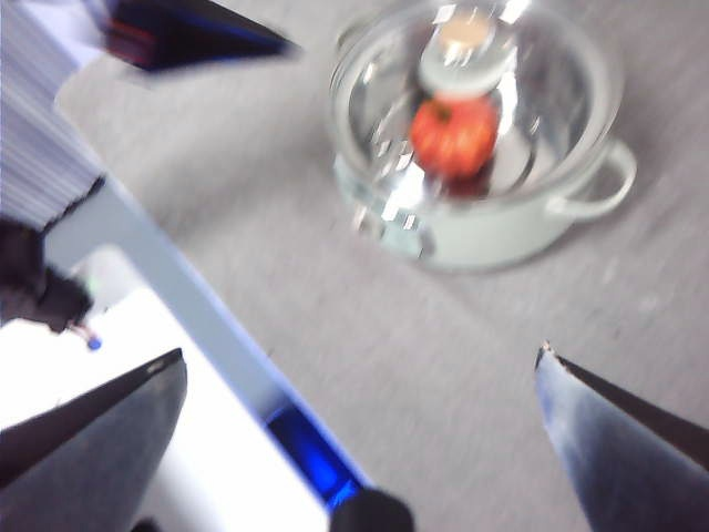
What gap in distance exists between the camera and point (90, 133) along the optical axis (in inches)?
26.79

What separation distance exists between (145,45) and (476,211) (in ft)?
0.828

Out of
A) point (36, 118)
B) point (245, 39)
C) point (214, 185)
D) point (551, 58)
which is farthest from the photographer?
point (36, 118)

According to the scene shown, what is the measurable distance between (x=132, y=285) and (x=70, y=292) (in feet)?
0.198

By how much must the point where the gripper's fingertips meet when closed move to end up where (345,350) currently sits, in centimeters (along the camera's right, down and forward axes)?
(-1.8, 5.9, 35.9)

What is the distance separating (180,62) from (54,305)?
32.0 cm

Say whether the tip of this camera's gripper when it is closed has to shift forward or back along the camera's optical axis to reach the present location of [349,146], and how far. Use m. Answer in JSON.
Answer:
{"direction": "forward", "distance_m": 0.302}

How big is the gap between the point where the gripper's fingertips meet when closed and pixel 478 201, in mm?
271

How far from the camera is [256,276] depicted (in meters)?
0.544

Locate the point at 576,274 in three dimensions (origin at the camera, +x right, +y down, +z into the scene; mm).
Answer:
(203, 9, 478)

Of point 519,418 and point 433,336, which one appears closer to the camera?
point 519,418

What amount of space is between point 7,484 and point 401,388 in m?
0.414

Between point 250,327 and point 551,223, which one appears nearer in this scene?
point 551,223

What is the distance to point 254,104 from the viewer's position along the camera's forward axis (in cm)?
64.6

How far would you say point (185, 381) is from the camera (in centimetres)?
12.4

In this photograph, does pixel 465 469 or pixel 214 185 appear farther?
pixel 214 185

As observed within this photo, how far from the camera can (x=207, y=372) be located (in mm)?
510

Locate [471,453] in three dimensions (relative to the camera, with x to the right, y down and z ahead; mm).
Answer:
(93, 164, 433)

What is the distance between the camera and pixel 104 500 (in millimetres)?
94

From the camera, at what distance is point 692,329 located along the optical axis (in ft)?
1.437

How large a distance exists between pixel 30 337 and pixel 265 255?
0.282 meters

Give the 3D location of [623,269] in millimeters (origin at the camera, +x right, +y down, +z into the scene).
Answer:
(243, 5, 471)

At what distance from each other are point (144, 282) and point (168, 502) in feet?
0.770

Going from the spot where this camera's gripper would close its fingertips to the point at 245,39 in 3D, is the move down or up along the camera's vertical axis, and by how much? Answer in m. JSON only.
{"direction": "up", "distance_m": 0.175}

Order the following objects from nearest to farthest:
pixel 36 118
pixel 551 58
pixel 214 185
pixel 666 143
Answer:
pixel 551 58
pixel 666 143
pixel 214 185
pixel 36 118

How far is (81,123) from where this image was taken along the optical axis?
2.270 feet

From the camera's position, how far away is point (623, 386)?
43.1 centimetres
